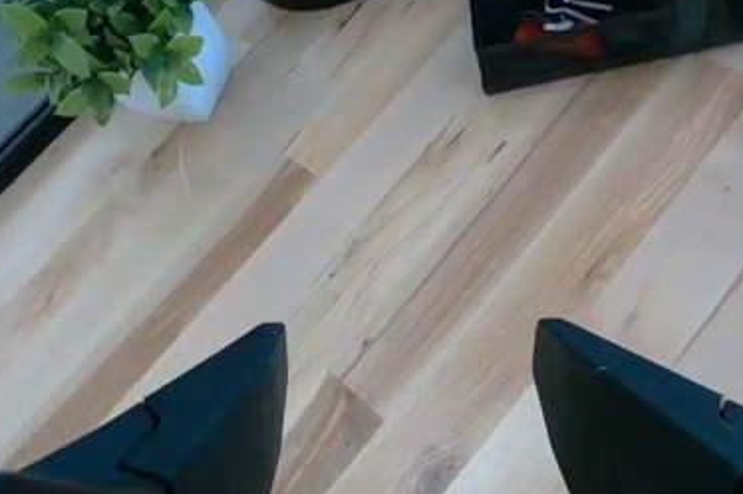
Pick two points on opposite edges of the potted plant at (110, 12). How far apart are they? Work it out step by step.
True size ≈ 12.3 cm
Opposite edges: (3, 16), (207, 9)
Size in the image = √((207 − 3)² + (16 − 9)²) = 204 px
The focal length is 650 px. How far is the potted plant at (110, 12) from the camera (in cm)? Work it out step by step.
Distance = focal length × true size ÷ size in the image = 650 × 12.3 ÷ 204 = 39.2 cm
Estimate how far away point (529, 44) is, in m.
0.36
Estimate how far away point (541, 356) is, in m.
0.10
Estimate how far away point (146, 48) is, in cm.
35.6
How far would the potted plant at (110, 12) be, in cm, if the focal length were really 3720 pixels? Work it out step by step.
Distance = focal length × true size ÷ size in the image = 3720 × 12.3 ÷ 204 = 224.3 cm
